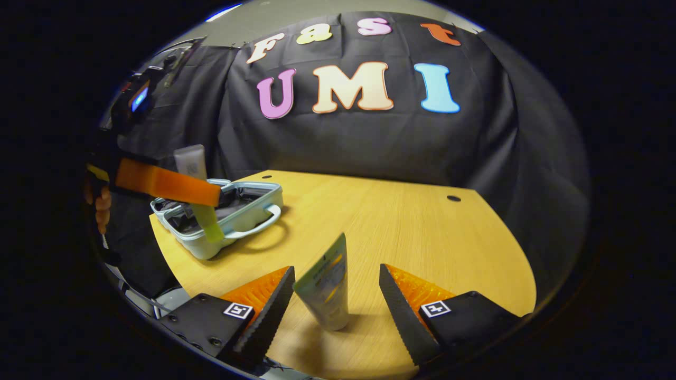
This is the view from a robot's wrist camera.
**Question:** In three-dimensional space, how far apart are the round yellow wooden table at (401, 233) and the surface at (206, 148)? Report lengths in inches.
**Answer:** Straight line: 48.1 inches.

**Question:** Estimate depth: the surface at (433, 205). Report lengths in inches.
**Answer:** The camera is 19.4 inches from the surface at (433, 205).

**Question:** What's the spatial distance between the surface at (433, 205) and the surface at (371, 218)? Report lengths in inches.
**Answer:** approx 9.2 inches

